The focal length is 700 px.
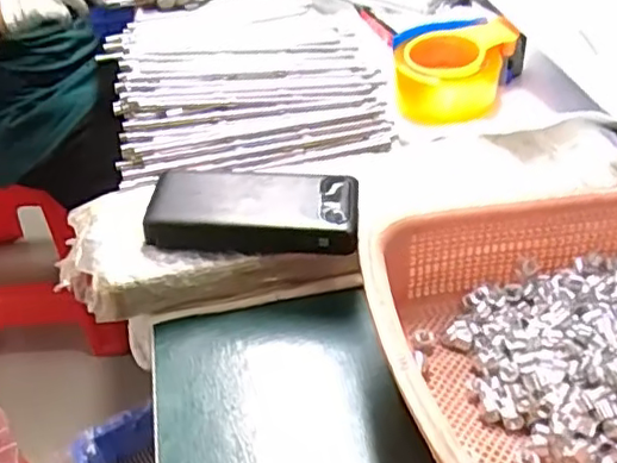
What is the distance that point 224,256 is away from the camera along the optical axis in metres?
0.500

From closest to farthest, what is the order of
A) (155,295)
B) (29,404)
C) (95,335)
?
(155,295)
(95,335)
(29,404)

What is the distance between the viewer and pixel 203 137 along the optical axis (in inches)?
23.60

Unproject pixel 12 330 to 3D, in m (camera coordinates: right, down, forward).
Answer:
(-0.575, 0.193, 1.327)

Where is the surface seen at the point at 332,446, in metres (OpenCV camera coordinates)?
(0.014, 0.129, 0.427)

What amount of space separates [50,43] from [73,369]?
0.723m

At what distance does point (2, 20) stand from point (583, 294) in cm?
73.8

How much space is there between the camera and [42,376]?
143.9 centimetres

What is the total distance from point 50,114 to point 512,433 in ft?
2.755

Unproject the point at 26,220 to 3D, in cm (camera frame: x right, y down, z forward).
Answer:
(-66.1, -2.5, 160.1)

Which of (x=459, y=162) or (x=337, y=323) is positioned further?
(x=459, y=162)

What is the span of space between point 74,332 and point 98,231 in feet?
2.991

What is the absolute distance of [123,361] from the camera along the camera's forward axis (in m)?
1.446

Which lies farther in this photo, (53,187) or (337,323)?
(53,187)

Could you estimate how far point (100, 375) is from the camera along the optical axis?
1458 mm

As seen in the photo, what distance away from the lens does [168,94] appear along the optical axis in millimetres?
627

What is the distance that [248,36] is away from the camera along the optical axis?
0.713 meters

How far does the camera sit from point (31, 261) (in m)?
1.594

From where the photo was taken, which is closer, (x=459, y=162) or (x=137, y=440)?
(x=459, y=162)

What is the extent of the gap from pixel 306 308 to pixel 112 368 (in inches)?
40.98

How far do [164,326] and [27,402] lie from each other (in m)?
1.138

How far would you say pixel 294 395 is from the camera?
456 millimetres

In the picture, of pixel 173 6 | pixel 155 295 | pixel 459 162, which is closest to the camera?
pixel 155 295
